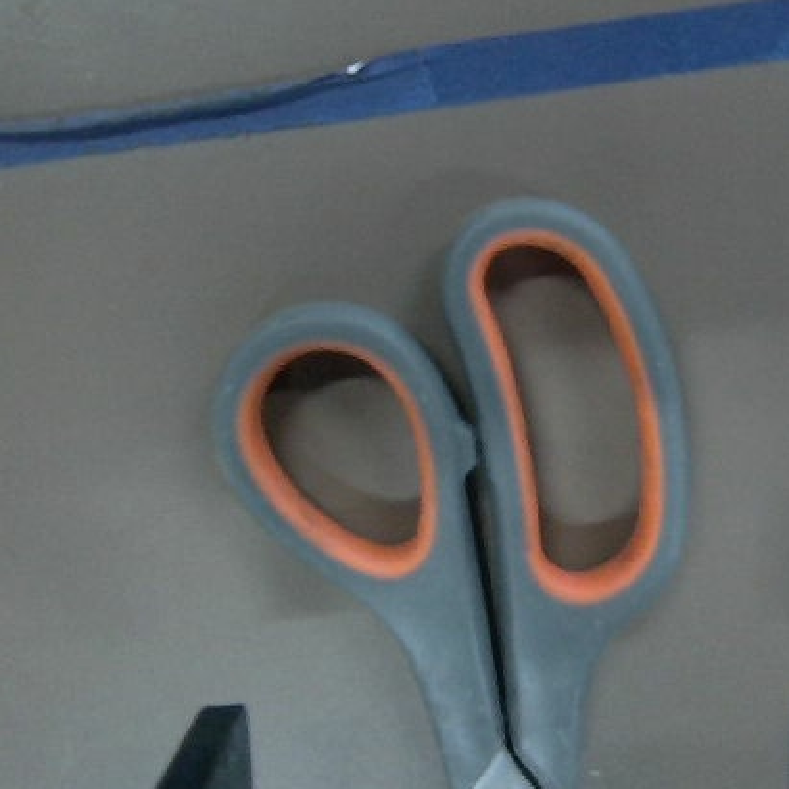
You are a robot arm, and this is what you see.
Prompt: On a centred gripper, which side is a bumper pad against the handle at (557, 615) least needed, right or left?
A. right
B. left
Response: B

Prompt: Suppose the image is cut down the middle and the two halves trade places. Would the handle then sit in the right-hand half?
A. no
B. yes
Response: A

